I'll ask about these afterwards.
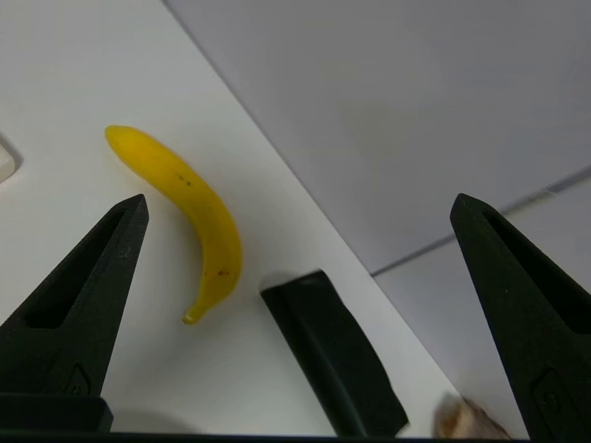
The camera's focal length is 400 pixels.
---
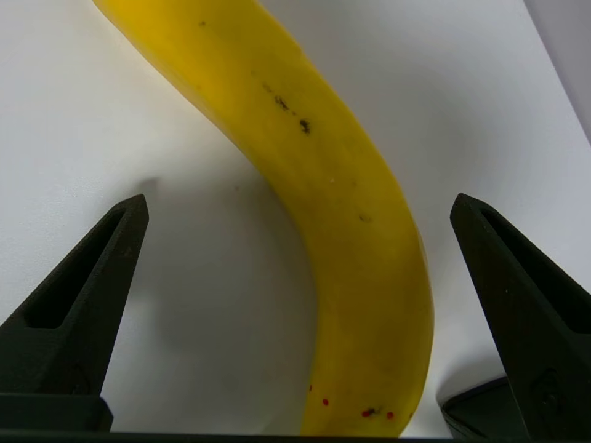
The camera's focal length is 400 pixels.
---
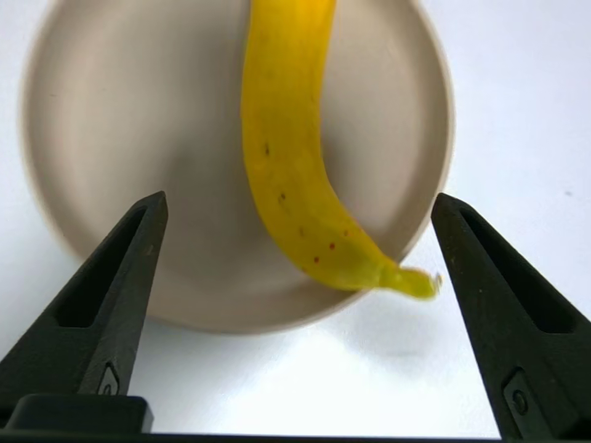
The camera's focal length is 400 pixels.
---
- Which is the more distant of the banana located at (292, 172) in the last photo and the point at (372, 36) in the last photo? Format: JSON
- {"value": "point at (372, 36) in the last photo"}
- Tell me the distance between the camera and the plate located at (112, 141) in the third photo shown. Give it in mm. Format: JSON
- {"value_mm": 213}
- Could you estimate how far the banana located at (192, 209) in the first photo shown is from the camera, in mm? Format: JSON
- {"value_mm": 368}
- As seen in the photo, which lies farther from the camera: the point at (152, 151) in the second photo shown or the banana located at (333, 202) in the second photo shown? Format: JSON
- {"value": "point at (152, 151) in the second photo shown"}
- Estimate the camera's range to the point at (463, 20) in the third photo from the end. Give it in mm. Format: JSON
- {"value_mm": 270}
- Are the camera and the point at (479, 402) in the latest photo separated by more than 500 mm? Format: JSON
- {"value": false}
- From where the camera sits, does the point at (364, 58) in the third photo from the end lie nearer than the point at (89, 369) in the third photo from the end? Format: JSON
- {"value": false}
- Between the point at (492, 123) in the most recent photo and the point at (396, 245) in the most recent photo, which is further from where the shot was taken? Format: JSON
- {"value": "point at (492, 123) in the most recent photo"}
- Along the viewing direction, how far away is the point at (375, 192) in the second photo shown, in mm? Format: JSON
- {"value_mm": 127}
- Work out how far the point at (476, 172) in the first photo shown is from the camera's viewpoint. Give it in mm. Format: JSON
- {"value_mm": 313}
